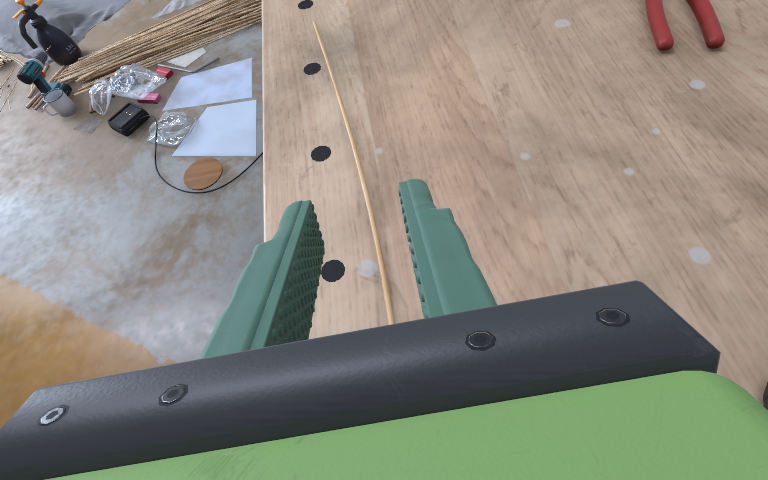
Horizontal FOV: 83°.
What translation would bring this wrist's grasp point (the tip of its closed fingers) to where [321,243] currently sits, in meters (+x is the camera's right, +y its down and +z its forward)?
(-0.016, 0.012, -0.004)

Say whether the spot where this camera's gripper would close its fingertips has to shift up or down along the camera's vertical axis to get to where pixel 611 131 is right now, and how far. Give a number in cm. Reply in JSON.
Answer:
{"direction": "up", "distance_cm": 8.0}

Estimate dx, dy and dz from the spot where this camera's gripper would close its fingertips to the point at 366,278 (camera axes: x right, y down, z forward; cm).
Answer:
(-0.3, 3.9, 13.5)

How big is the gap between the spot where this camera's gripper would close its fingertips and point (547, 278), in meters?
0.174

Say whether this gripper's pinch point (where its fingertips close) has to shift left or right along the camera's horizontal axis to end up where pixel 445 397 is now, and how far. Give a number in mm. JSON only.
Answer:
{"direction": "right", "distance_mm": 19}

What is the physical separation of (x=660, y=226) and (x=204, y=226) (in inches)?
56.50

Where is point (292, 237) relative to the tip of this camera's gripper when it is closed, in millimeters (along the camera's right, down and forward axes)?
(-21, 9, -37)

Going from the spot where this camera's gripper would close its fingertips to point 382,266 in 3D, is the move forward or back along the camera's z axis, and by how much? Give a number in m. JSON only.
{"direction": "forward", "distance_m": 0.133}

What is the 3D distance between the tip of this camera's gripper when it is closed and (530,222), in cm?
18.5

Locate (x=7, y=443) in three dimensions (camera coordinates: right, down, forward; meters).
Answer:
(-0.059, 0.032, 0.068)

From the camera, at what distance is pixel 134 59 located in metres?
2.012

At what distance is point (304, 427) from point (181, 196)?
1.689 meters

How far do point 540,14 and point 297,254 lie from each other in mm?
431

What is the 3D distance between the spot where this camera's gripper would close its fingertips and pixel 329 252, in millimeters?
155

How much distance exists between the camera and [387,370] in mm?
66

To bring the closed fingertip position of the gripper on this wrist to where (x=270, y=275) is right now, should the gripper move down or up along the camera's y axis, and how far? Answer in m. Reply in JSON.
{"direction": "down", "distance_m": 0.020}

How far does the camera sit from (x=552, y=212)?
12.88 inches

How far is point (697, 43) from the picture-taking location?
396mm

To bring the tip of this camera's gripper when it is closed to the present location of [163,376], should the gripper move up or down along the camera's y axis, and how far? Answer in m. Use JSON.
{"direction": "down", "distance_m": 0.034}

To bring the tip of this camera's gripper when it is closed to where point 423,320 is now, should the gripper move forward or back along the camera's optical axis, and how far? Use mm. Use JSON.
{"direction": "back", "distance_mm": 110}
